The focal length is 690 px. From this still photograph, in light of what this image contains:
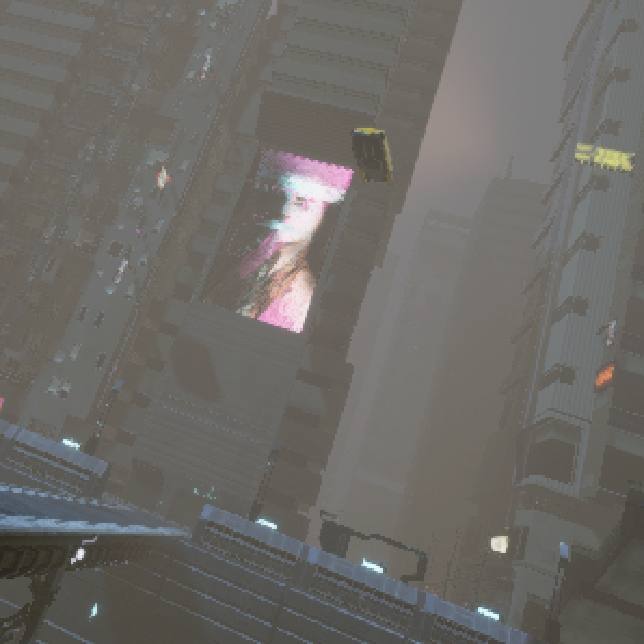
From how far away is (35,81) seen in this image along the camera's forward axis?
5679 cm

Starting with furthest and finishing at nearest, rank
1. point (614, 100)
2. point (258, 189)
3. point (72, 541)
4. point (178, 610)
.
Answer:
point (258, 189), point (614, 100), point (178, 610), point (72, 541)

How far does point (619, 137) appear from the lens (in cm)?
6708

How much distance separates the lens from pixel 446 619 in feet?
124

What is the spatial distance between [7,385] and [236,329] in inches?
734

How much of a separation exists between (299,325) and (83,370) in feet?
84.1

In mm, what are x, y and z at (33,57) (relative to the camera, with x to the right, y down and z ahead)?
(-26526, -24341, 57509)

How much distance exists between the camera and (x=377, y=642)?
36.7m

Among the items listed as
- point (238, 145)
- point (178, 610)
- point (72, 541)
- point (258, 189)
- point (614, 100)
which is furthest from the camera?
point (258, 189)

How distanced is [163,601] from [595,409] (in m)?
37.7

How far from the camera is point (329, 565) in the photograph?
38198mm

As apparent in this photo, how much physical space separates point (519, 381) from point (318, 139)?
33911 millimetres

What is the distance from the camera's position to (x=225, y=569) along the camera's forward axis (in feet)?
122

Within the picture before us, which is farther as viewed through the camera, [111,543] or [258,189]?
[258,189]

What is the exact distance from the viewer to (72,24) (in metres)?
58.2

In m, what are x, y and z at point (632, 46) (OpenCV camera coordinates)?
(29.28, -27.09, 69.95)

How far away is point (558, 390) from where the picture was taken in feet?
199

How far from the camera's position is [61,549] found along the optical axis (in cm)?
2333

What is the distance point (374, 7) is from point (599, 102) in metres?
26.9

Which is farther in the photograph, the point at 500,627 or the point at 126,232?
the point at 126,232

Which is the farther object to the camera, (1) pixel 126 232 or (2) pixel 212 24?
(2) pixel 212 24

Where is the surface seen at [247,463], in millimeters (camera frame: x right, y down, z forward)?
(-5588, 9516, 49672)

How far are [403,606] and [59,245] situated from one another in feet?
122
